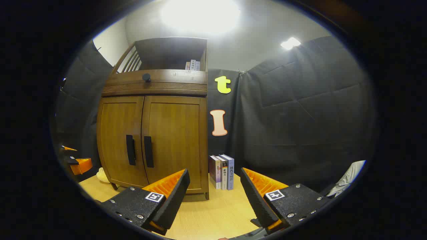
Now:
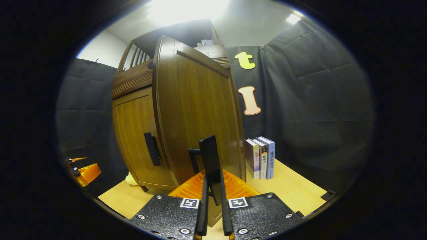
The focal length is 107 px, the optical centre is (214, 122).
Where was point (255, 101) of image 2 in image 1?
[223, 124]
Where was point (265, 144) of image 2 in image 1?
[225, 160]
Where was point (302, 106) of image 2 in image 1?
[265, 131]
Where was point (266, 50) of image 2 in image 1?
[245, 77]
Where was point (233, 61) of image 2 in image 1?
[212, 84]
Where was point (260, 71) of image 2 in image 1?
[233, 96]
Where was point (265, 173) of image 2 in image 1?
[226, 184]
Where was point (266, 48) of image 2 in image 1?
[245, 75]
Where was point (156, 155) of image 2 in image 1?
[133, 156]
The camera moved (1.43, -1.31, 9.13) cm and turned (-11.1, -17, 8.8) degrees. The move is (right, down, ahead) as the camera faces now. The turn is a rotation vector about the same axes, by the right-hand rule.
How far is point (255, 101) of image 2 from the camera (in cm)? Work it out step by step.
In image 1: (223, 124)
Lens distortion: small
With the camera's turn undone = (223, 124) rotated by (11.1, 17, -8.8) degrees = (256, 98)
Disparity in y = 98 - 101 = -3 px, too small to triangulate
Depth by eye: about 100.7 cm
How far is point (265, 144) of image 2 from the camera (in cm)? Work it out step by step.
In image 1: (225, 160)
Lens distortion: too large to triangulate
Depth by eye: about 47.9 cm
